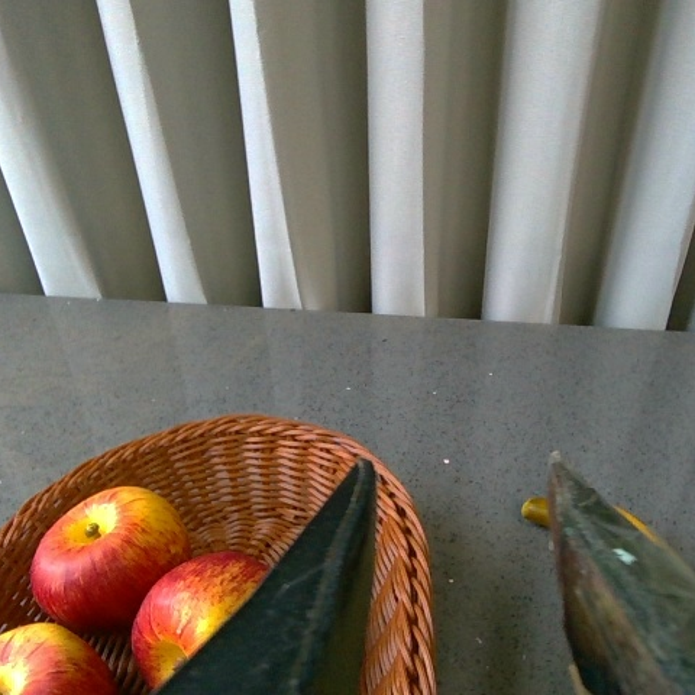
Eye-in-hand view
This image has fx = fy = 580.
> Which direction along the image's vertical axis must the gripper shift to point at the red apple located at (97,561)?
down
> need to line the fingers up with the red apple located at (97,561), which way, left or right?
left
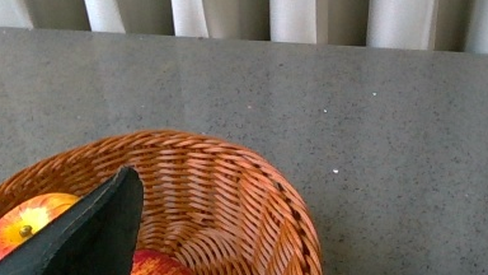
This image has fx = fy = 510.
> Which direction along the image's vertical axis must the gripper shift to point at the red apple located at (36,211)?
down
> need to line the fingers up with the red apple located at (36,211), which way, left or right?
left
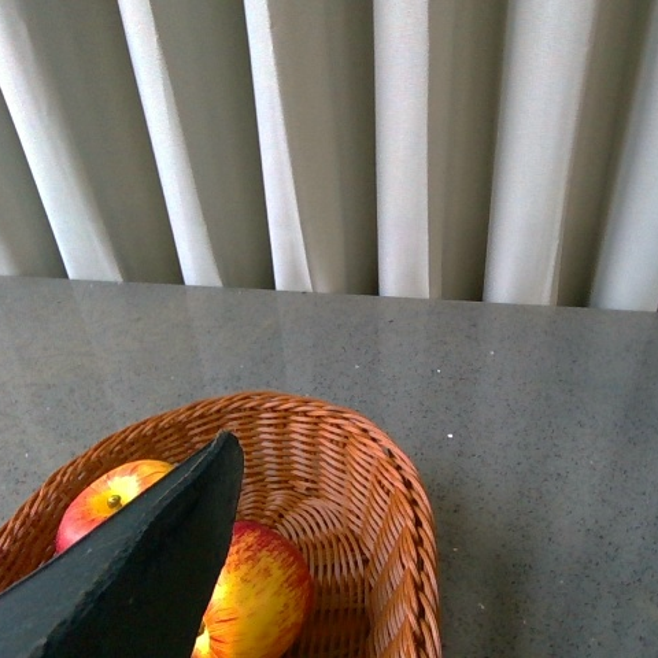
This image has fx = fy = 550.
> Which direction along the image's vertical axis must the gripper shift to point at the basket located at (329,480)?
down
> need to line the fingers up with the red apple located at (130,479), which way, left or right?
left
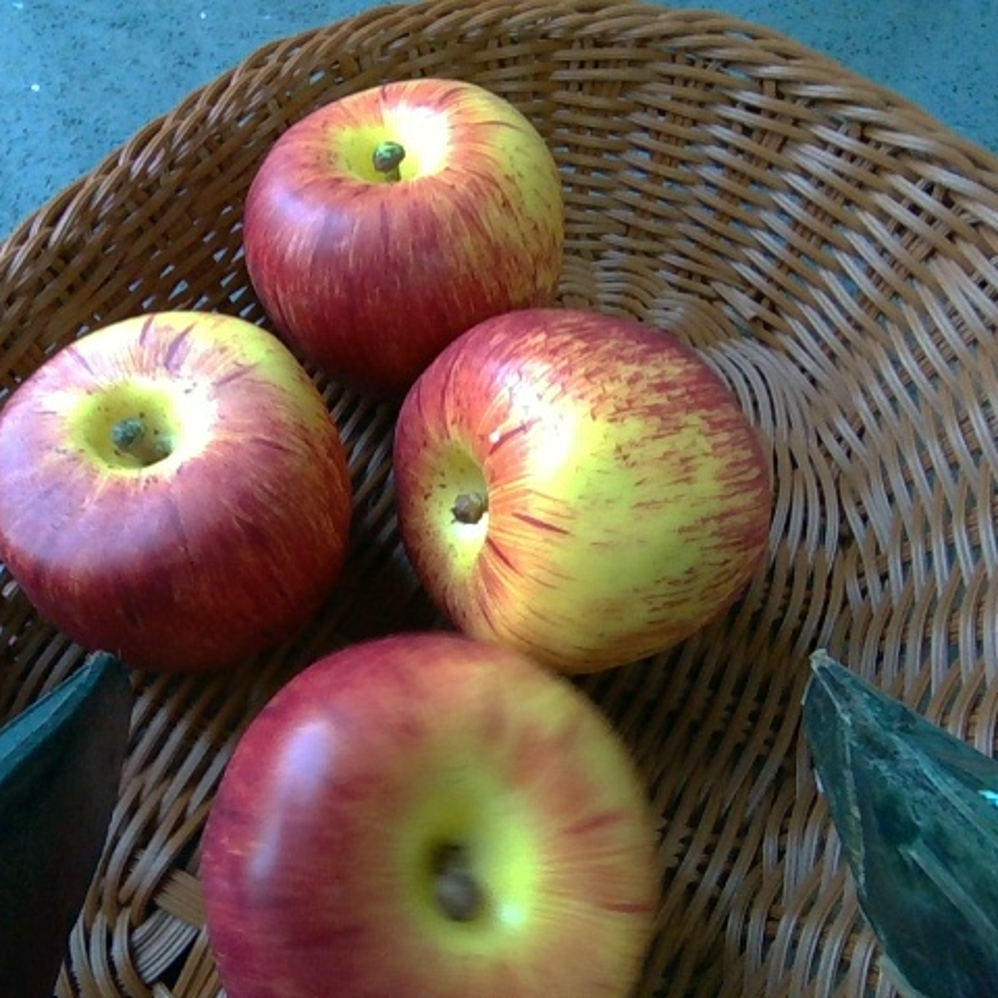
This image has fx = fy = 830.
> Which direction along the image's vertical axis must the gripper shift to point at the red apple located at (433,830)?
down
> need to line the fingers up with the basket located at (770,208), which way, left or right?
right
